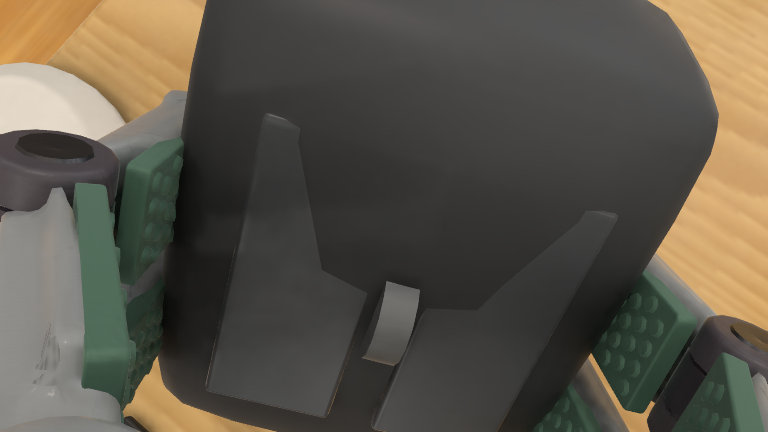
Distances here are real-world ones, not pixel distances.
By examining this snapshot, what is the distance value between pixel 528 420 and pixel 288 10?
0.303 feet

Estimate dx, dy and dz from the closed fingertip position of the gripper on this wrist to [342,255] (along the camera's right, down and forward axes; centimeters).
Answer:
(-0.7, -0.7, -2.9)

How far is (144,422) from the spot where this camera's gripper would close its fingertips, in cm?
20.3

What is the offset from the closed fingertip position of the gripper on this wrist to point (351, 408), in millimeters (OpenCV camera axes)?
(-6, 26, -7)

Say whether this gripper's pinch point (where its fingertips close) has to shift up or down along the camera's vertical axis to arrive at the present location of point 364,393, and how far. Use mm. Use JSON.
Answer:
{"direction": "down", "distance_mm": 22}

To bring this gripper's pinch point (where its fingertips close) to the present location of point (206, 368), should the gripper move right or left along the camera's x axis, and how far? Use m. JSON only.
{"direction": "left", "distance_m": 0.035}

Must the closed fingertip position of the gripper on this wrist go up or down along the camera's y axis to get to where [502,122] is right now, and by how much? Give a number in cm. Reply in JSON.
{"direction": "up", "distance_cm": 2.8}

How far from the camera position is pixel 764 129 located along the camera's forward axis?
0.919 feet

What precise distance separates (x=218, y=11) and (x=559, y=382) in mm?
91

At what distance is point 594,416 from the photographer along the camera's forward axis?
0.114m

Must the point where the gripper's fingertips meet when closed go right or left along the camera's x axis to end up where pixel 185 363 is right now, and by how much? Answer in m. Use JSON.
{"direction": "left", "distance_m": 0.040}

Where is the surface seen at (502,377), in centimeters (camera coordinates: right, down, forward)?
(2.3, 3.1, 11.2)

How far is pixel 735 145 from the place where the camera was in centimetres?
28.0

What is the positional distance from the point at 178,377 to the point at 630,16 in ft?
0.365

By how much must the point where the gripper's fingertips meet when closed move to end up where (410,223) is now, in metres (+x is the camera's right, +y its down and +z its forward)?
(0.005, -0.012, -0.032)

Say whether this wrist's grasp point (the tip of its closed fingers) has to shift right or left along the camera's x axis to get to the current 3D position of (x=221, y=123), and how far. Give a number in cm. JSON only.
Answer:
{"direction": "left", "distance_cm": 2.4}

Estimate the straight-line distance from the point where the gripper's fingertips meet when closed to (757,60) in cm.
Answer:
25.7

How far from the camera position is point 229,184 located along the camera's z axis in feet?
0.312

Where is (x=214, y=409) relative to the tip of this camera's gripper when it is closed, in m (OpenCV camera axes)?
(-0.038, 0.030, 0.006)

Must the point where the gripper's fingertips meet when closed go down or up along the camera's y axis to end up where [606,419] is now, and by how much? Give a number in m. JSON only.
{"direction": "down", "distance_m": 0.026}
